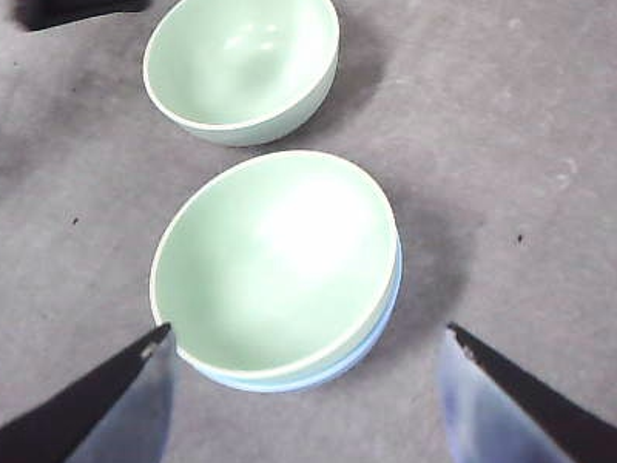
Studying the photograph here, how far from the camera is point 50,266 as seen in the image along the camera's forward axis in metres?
0.48

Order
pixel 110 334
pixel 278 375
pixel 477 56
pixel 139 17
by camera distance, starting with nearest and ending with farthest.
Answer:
pixel 278 375, pixel 110 334, pixel 477 56, pixel 139 17

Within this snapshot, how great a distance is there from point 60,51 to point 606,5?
423 millimetres

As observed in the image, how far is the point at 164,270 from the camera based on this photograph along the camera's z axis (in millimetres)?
386

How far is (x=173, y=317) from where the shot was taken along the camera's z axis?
379mm

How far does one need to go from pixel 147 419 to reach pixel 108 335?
35.1 cm

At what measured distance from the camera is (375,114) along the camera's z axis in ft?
1.56

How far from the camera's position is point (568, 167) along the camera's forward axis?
1.387ft

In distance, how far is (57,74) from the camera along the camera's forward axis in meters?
0.56

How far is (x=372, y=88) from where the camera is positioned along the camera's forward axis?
487 millimetres

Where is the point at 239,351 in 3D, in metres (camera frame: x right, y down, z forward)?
(-0.038, 0.067, 0.389)

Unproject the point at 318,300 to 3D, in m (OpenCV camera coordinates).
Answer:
(0.006, 0.041, 0.413)

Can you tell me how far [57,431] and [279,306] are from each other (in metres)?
0.33

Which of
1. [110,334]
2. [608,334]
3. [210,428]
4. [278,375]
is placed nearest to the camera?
[278,375]

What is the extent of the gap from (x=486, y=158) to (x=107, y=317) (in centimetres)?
26.4

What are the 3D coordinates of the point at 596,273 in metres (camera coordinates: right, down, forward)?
(0.161, 0.024, 0.390)

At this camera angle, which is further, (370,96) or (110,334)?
(370,96)

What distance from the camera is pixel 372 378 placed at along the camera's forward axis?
39.5 cm

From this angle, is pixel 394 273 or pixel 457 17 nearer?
pixel 394 273

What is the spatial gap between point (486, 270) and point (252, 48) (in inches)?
9.39

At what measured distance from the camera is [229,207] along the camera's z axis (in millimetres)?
418

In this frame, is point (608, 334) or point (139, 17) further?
point (139, 17)

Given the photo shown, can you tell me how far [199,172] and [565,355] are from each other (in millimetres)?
266
